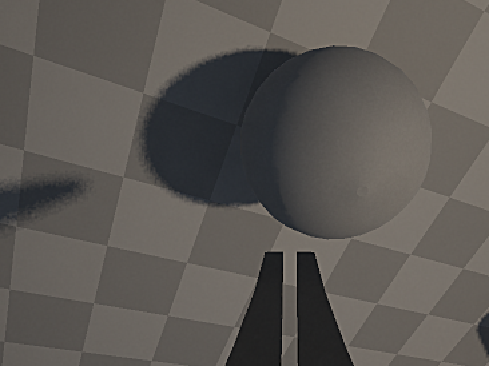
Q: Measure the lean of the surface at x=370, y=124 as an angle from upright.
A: Around 54 degrees.
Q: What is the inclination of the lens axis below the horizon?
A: Around 62 degrees.
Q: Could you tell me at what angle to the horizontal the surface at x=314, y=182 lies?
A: Around 23 degrees.
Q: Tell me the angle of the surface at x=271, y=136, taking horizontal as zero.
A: Around 56 degrees.
